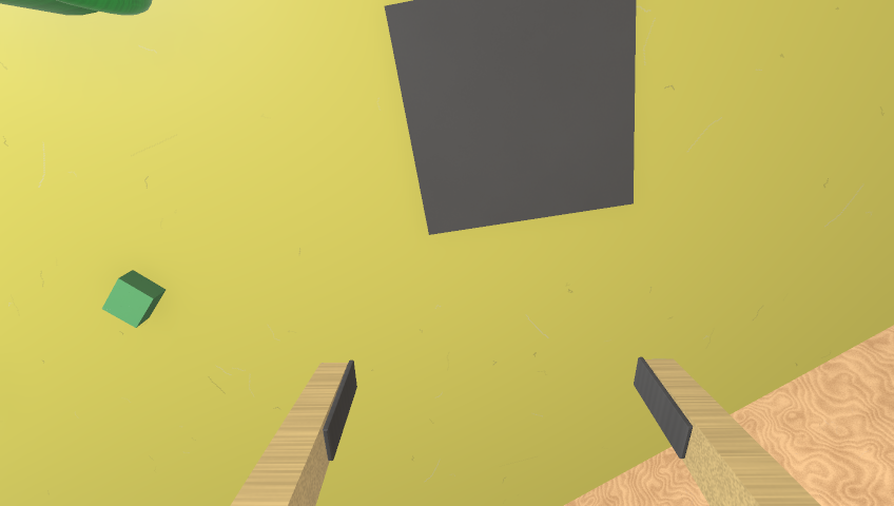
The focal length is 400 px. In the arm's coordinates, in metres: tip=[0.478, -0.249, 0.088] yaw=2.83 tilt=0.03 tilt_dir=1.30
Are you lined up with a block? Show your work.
Block: at (133, 298)
Where the gripper would land: (473, 228)
Error right in the image ≈ -0.184 m
Error up in the image ≈ -0.032 m
Image right, in the arm's axes = (cos(yaw), sin(yaw)) = (cos(2.83), sin(2.83)) = (-0.952, 0.307)
Image up, in the arm's axes = (-sin(yaw), cos(yaw)) = (-0.307, -0.952)
Move = error right · image right + error up · image up = -0.184 · (-0.952, 0.307) + (-0.032) · (-0.307, -0.952) = (0.185, -0.026) m
Goal = tip + move = (0.478, -0.249) + (0.185, -0.026) = (0.663, -0.275) m
Length of the move = √(0.185² + (-0.026)²) = 0.187 m
Lined up (within 0.02 m)? 0.187 ≥ 0.02, so no
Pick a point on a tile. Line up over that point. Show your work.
Tile: at (517, 106)
Where the gripper would land: (473, 228)
Error right in the image ≈ 0.020 m
Error up in the image ≈ 0.060 m
Image right, in the arm's axes = (cos(yaw), sin(yaw)) = (cos(2.83), sin(2.83)) = (-0.952, 0.307)
Image up, in the arm's axes = (-sin(yaw), cos(yaw)) = (-0.307, -0.952)
Move = error right · image right + error up · image up = 0.020 · (-0.952, 0.307) + 0.060 · (-0.307, -0.952) = (-0.037, -0.051) m
Goal = tip + move = (0.478, -0.249) + (-0.037, -0.051) = (0.441, -0.300) m
Length of the move = √((-0.037)² + (-0.051)²) = 0.063 m
Lined up already (within 0.02 m)? 0.063 ≥ 0.02, so no
